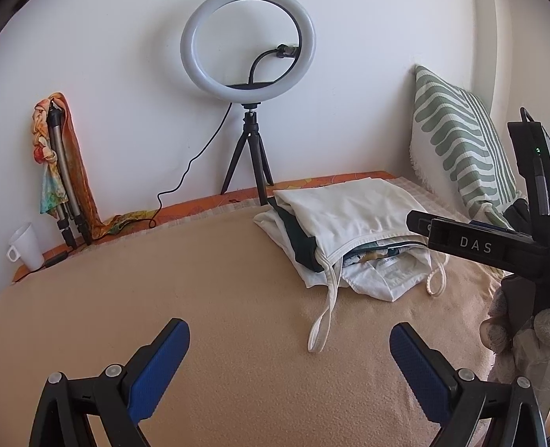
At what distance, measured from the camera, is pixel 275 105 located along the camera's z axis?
521mm

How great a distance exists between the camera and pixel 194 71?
13.84 inches

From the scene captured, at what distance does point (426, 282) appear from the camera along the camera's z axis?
11.85 inches

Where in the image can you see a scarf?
[51,187]

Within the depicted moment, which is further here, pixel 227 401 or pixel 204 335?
pixel 204 335

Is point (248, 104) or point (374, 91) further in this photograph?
point (374, 91)

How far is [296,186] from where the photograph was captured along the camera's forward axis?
61.5cm

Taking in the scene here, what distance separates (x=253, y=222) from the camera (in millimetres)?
446

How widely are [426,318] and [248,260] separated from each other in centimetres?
27.0

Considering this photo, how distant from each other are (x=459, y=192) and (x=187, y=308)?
75.9 cm

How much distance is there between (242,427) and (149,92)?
55.1 centimetres

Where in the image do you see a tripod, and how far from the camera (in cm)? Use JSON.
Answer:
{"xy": [252, 128], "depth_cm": 47.2}

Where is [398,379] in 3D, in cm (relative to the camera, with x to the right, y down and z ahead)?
(13.0, 16.2, 19.1)

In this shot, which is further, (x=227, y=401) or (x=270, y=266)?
(x=270, y=266)

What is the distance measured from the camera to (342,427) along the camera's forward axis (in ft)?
0.510

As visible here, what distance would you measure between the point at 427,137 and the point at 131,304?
2.792ft

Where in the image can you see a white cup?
(28,245)

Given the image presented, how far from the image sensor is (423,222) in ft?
0.567

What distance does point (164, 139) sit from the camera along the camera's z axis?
1.490 feet

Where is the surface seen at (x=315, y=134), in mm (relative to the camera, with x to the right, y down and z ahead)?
(104, -235, 601)

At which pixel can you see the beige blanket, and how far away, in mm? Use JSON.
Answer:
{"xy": [205, 312], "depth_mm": 277}
